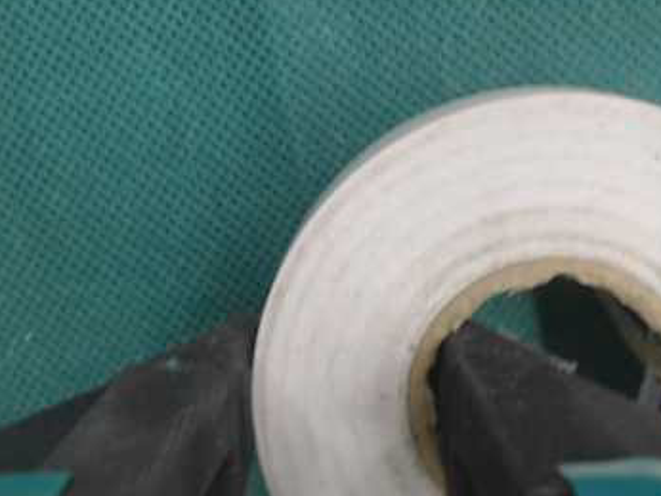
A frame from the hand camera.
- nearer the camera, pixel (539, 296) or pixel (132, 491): pixel (132, 491)
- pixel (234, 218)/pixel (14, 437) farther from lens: pixel (234, 218)
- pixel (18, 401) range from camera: 7 inches
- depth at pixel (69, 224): 7 inches
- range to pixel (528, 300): 7 inches
